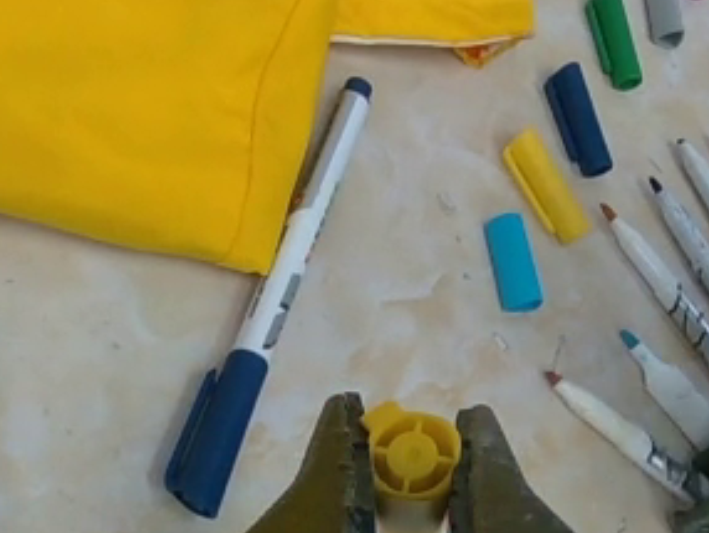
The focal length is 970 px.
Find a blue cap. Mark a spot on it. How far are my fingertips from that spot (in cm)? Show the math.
Where the fingertips would meet: at (422, 429), depth: about 14.9 cm
Blue cap: at (516, 278), depth: about 30.3 cm
Ahead = object depth - fingertip depth = 30.3 - 14.9 = 15.4 cm
Right of the fingertips: about 3.0 cm
Down from the fingertips: about -2.7 cm
Distance = sqrt(ahead^2 + right^2 + down^2) = sqrt(15.4^2 + 3.0^2 + (-2.7)^2) = 15.9 cm
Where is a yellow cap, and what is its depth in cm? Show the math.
Location: (529, 159)
Edges: (516, 138), (574, 239)
Span in the image = sqrt((574 - 516)^2 + (239 - 138)^2) = 116 px
Physical span: about 3.9 cm
Distance from the camera = focal length * physical span / span in the image = 970 * 3.9 / 116 = 32.6 cm
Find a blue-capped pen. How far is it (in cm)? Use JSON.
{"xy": [197, 474], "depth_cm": 22.6}
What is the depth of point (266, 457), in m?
0.247
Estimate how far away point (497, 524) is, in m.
0.096
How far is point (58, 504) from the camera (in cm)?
21.7
